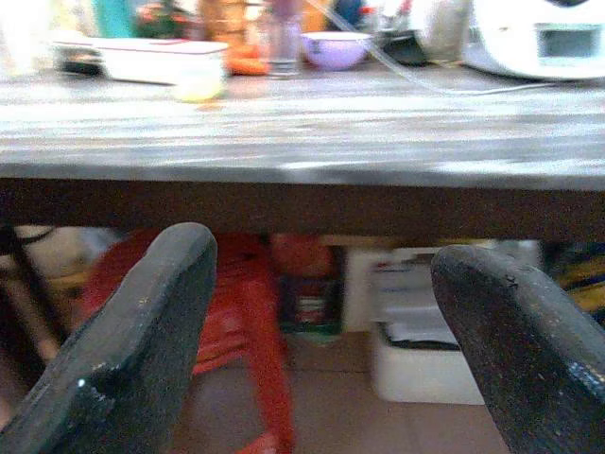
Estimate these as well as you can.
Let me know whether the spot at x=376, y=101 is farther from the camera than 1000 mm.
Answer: nope
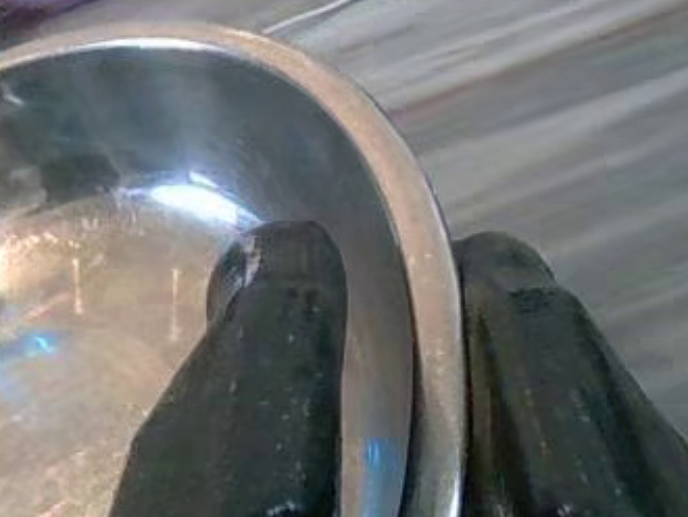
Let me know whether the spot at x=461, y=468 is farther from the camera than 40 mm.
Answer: yep
